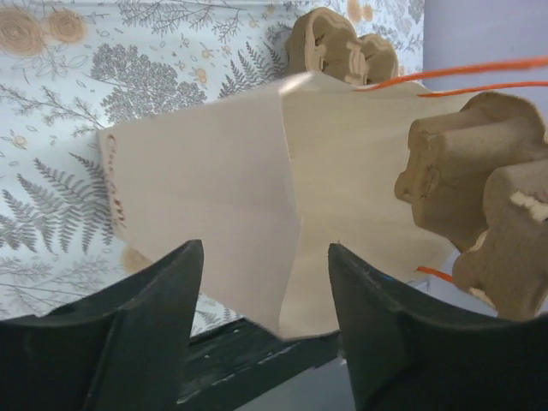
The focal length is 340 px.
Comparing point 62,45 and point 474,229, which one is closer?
point 474,229

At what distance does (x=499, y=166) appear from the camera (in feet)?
0.594

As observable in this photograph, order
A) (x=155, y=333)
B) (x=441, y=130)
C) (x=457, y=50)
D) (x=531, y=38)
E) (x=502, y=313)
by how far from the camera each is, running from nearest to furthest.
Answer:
(x=155, y=333), (x=502, y=313), (x=441, y=130), (x=531, y=38), (x=457, y=50)

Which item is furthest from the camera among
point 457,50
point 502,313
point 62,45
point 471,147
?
point 457,50

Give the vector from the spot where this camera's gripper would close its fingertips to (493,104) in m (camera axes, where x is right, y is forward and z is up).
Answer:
(0.140, 0.054, 0.082)

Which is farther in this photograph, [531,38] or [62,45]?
[531,38]

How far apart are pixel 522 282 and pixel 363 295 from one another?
67mm

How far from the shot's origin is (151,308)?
0.274ft

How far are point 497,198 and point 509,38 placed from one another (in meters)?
0.711

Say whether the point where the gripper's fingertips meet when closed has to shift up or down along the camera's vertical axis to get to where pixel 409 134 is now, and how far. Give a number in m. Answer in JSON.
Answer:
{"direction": "up", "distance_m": 0.070}

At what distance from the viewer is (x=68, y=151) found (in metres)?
0.321

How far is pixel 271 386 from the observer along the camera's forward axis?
52.1 centimetres

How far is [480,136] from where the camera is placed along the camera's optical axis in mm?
182

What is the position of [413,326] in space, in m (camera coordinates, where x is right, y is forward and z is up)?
(0.027, 0.061, -0.022)

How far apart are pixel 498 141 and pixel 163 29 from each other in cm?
34.6

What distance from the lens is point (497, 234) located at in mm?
131

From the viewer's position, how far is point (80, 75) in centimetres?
32.2

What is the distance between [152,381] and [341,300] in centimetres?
6.5

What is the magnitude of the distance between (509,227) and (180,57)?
0.368m

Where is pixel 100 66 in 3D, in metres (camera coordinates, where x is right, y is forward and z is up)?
(-0.166, 0.332, 0.142)

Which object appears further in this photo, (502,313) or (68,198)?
(68,198)

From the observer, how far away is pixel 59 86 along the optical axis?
1.023 ft

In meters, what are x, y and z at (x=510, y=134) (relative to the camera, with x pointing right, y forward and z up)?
(0.129, 0.176, 0.040)

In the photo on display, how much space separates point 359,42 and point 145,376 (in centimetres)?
51.1

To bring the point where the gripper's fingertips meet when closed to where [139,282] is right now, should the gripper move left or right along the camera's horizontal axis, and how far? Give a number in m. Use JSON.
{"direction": "left", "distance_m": 0.035}

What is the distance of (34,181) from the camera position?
306 millimetres

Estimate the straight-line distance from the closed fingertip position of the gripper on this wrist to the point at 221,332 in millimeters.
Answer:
344
